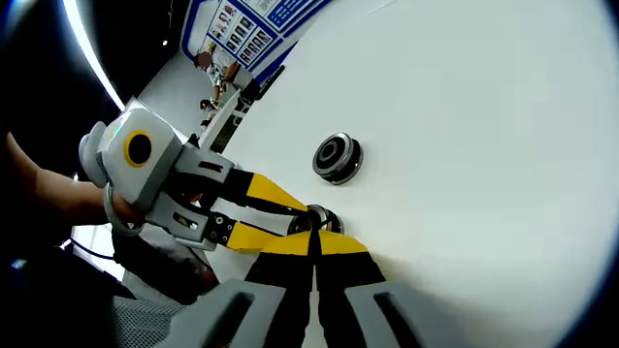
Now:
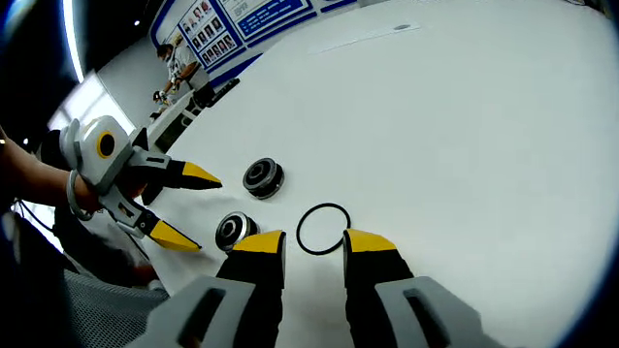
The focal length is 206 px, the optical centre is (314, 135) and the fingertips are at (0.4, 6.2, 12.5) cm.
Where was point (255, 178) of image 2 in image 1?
[328, 160]
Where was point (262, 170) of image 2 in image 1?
[335, 148]
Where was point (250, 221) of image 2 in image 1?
[329, 213]
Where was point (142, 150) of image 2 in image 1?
[194, 148]
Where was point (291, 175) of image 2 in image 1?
[371, 150]
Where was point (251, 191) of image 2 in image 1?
[326, 176]
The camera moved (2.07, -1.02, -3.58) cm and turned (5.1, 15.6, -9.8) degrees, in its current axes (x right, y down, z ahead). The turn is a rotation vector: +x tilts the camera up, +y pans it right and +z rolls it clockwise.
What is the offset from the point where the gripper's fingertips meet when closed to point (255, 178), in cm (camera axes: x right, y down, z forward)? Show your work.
In image 1: (328, 160)
Lens distortion: too large to triangulate
Depth by eye ≈ 19.6 cm
Right of the camera ≈ -5.8 cm
Down from the camera ≈ 4.3 cm
From the fingertips = (right, down, depth) - fingertips = (-5.8, 4.3, 19.6) - (0.4, 6.2, 12.5) = (-6.2, -1.9, 7.1) cm
Would the fingertips close on that exact spot? no
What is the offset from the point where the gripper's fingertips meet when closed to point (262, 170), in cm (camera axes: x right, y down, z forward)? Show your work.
In image 1: (335, 148)
Lens distortion: too large to triangulate
Depth by eye ≈ 20.1 cm
Right of the camera ≈ -5.2 cm
Down from the camera ≈ 3.5 cm
From the fingertips = (right, down, depth) - fingertips = (-5.2, 3.5, 20.1) - (0.4, 6.2, 12.5) = (-5.6, -2.7, 7.6) cm
Would the fingertips close on that exact spot? no
